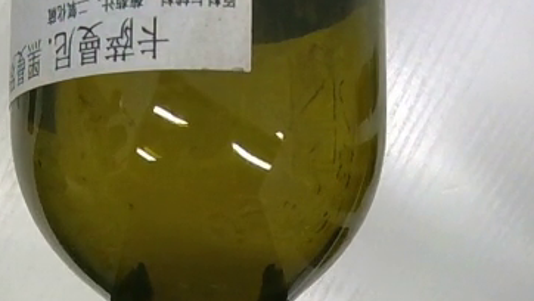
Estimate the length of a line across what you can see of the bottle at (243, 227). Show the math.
Real size ≈ 6.0 cm
Endpoints: (40, 227), (356, 227)
Size in pixels = 356 − 40 = 316 px
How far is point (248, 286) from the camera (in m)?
0.105
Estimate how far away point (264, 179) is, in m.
0.096
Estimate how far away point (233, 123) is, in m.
0.091
